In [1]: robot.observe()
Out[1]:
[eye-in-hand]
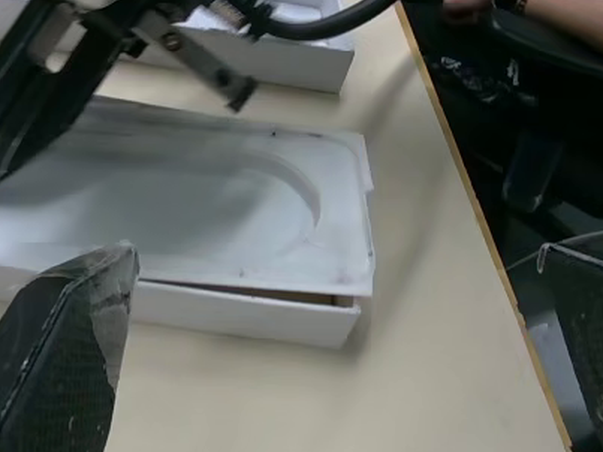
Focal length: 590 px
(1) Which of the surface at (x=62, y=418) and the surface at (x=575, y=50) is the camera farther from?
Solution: the surface at (x=575, y=50)
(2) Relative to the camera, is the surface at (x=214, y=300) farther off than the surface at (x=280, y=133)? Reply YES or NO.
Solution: NO
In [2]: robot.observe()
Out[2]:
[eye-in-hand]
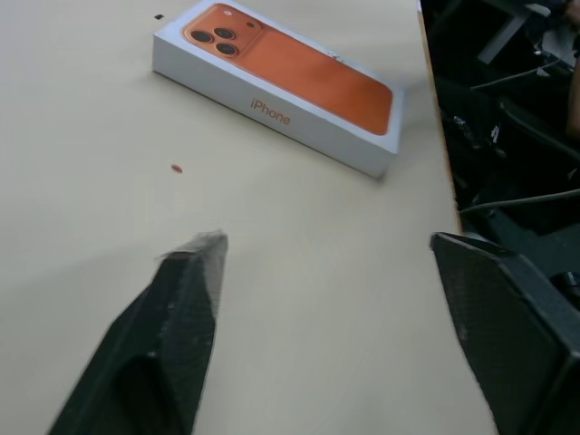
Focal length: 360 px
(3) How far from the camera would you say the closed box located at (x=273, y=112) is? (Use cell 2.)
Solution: roughly 25 cm
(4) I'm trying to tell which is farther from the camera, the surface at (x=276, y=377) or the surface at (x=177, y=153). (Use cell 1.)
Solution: the surface at (x=177, y=153)
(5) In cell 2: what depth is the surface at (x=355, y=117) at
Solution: roughly 26 cm
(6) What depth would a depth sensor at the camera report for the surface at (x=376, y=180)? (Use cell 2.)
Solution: roughly 27 cm
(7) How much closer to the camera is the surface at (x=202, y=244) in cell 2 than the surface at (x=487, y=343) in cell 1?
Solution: 14 cm
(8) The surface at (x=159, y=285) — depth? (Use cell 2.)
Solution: roughly 7 cm
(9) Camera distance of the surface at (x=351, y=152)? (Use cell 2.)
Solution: roughly 26 cm
